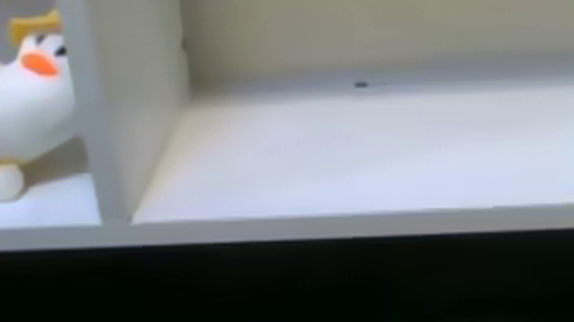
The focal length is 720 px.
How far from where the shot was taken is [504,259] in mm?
423

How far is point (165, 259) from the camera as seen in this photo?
0.451m

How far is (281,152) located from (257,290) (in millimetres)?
90

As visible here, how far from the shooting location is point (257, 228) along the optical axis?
1.032 ft

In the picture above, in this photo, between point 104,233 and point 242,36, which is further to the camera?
point 242,36

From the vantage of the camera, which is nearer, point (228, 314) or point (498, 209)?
point (498, 209)

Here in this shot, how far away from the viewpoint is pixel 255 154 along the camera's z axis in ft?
1.222

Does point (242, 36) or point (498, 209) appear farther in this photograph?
point (242, 36)

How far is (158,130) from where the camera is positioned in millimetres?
376

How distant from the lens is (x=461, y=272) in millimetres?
415

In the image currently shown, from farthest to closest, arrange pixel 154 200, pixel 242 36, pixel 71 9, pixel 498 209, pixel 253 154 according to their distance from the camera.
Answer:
1. pixel 242 36
2. pixel 253 154
3. pixel 154 200
4. pixel 498 209
5. pixel 71 9

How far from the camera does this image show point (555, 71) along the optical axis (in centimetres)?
44.5

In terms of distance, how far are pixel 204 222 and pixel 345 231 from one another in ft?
0.202

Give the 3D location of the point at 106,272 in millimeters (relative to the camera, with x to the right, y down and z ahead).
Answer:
(-112, 70, 442)

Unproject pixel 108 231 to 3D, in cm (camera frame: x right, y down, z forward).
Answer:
(-8.0, 3.2, 31.9)

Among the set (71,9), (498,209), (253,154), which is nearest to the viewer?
(71,9)

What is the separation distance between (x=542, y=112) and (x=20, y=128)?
26.9cm

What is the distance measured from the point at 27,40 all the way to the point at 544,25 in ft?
1.016

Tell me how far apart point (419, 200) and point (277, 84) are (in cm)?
17.1

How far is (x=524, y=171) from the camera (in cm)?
33.3

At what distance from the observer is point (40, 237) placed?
32.2cm

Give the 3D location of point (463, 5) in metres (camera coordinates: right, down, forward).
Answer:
(0.110, -0.097, 0.453)

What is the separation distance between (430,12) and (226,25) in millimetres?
129
